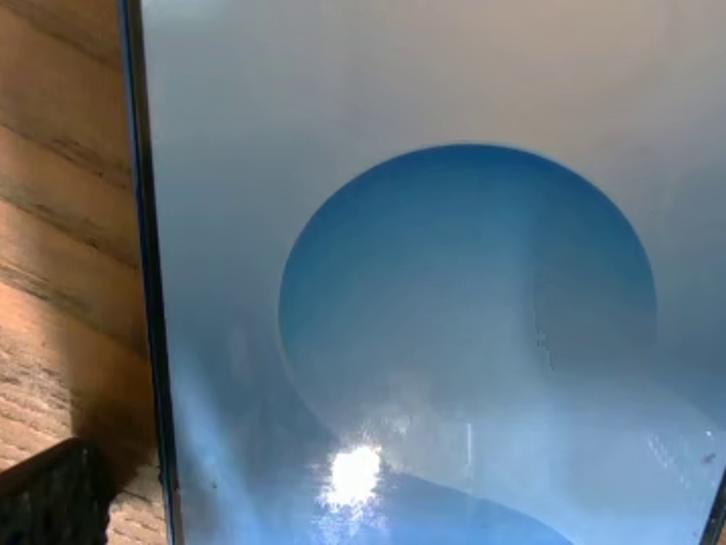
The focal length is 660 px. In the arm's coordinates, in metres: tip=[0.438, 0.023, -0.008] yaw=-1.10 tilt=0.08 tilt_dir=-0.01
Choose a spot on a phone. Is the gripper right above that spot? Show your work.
Phone: pixel (501, 92)
Spot straight below the gripper: (421, 479)
Gap right in the image ≈ 0.007 m
Gap up in the image ≈ 0.056 m
Image right, in the arm's axes = (cos(yaw), sin(yaw)) = (cos(-1.10), sin(-1.10)) = (0.454, -0.891)
Image up, in the arm's axes = (-sin(yaw), cos(yaw)) = (0.891, 0.454)
Move = gap right * image right + gap up * image up = 0.007 * (0.454, -0.891) + 0.056 * (0.891, 0.454) = (0.053, 0.019) m
New position = tip + move = (0.438, 0.023) + (0.053, 0.019) = (0.491, 0.042) m
Length of the move = sqrt(0.053^2 + 0.019^2) = 0.056 m
Lined up (within 0.02 m)? 0.056 >= 0.02, so no
